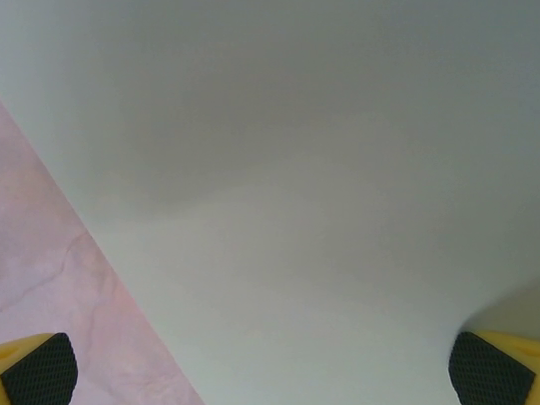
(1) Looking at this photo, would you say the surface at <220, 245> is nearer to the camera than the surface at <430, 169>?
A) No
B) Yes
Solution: A
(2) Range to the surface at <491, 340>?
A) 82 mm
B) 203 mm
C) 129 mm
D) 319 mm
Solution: A
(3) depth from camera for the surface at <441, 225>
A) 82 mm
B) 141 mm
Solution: A
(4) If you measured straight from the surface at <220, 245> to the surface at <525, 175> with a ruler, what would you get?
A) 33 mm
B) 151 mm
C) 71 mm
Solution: C
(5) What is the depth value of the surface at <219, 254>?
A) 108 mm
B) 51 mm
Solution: A
